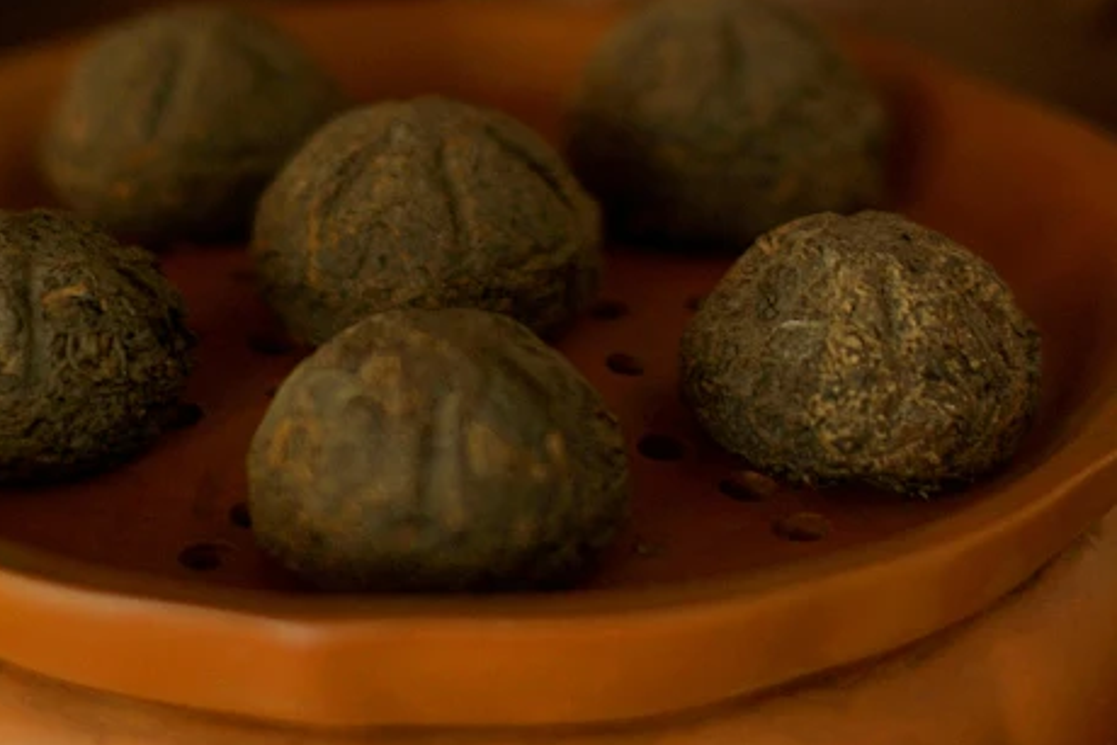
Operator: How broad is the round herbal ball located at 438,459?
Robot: About 1.2in across.
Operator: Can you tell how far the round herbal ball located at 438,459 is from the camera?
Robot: Estimated at 11.8in.
